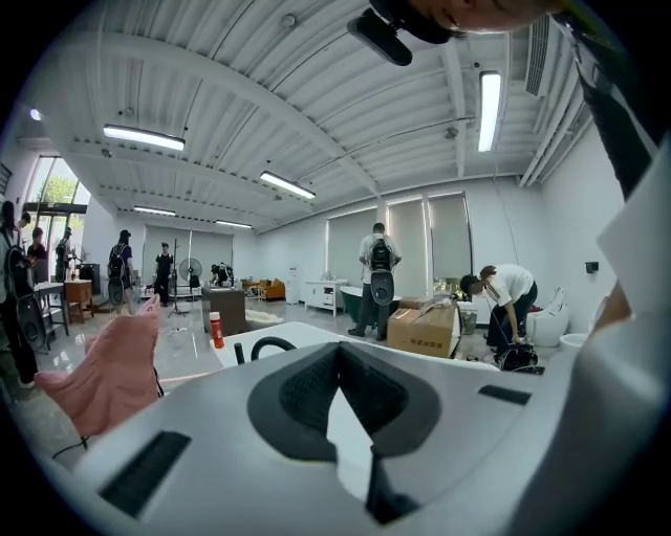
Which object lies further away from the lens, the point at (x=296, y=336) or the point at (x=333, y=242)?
the point at (x=333, y=242)
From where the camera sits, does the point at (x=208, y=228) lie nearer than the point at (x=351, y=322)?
no
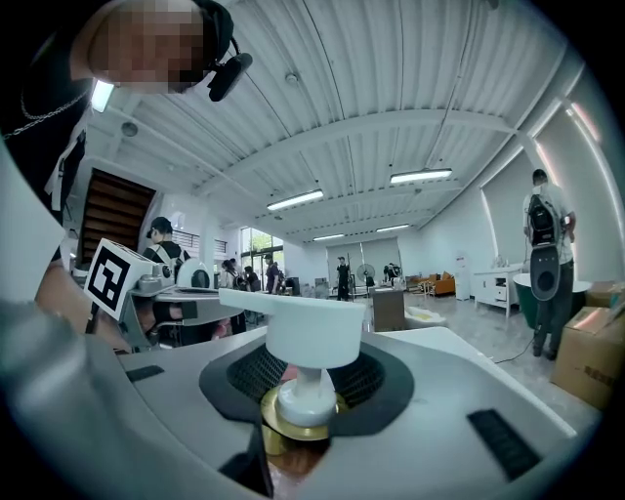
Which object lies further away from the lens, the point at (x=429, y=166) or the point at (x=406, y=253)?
the point at (x=406, y=253)
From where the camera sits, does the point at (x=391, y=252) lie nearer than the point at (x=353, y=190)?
no
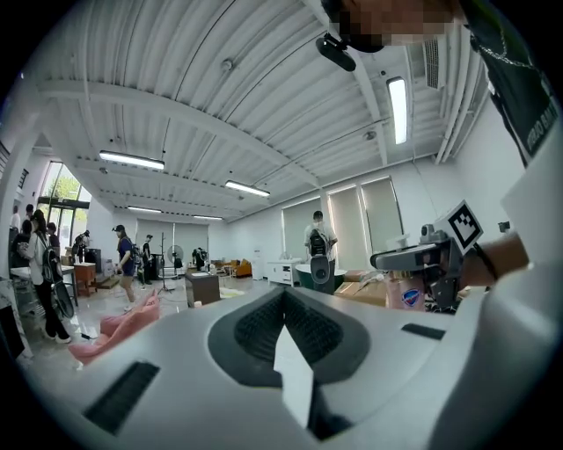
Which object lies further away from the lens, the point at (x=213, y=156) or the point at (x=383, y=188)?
the point at (x=383, y=188)
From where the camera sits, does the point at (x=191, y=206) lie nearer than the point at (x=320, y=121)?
no
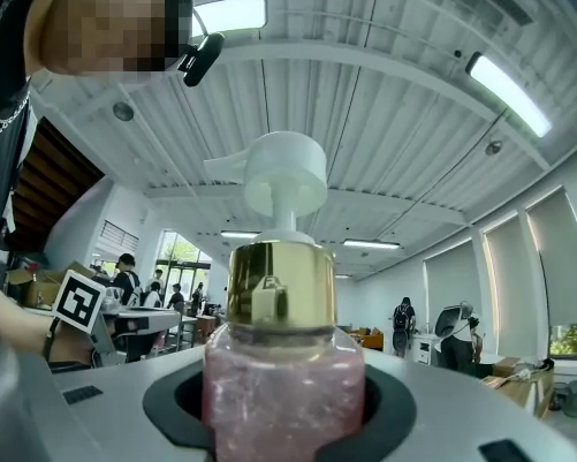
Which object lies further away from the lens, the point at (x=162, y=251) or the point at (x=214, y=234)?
the point at (x=162, y=251)
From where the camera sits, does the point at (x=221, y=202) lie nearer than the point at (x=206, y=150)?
no
